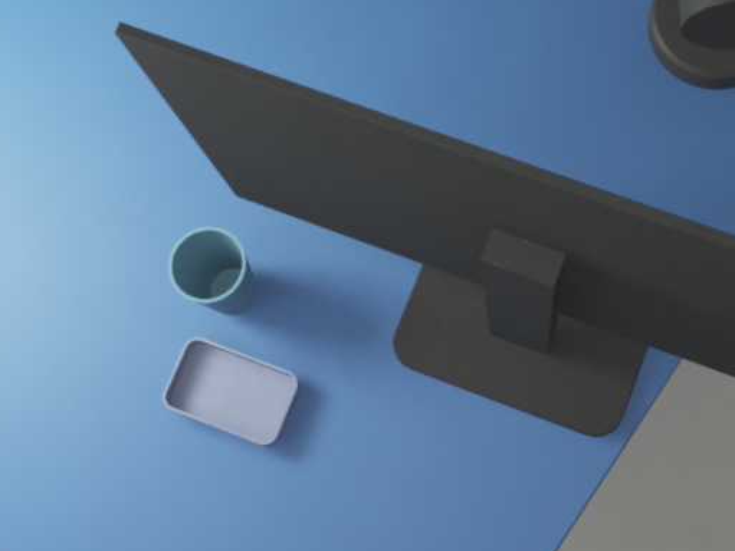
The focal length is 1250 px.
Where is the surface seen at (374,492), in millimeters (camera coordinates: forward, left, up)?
(1123, -7, -194)

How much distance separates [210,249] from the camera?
1136 mm

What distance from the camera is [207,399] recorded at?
1.159 meters

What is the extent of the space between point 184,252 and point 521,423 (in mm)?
335

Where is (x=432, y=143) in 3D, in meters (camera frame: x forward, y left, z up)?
(0.754, -0.039, 0.080)

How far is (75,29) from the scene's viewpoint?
1.269m

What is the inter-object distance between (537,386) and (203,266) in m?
0.321

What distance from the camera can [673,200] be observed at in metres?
1.153

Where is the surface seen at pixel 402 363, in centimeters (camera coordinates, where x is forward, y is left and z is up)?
(114.0, -3.1, -8.0)

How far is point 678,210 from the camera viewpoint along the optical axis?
45.30 inches

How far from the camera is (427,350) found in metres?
1.138

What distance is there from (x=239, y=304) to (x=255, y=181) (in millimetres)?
141

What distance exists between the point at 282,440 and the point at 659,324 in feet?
1.219

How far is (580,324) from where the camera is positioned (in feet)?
3.696

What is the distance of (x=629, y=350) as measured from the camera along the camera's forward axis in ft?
3.659

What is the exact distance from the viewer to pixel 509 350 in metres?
1.129
